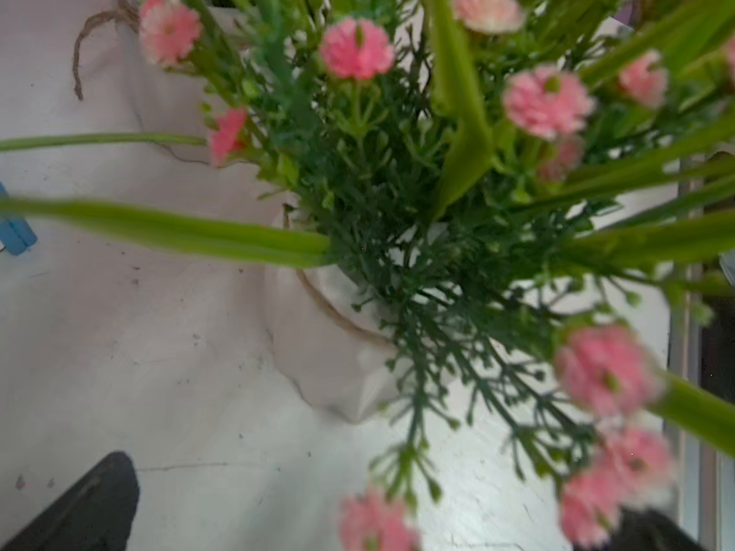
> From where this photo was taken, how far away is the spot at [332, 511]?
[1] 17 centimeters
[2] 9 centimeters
1
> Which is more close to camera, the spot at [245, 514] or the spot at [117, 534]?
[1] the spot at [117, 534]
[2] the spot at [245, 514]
1
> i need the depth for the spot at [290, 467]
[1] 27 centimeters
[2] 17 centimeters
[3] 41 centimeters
2
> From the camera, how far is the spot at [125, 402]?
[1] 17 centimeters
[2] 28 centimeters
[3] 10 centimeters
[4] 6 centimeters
1
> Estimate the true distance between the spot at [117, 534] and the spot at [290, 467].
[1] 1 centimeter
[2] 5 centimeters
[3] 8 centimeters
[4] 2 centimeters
3
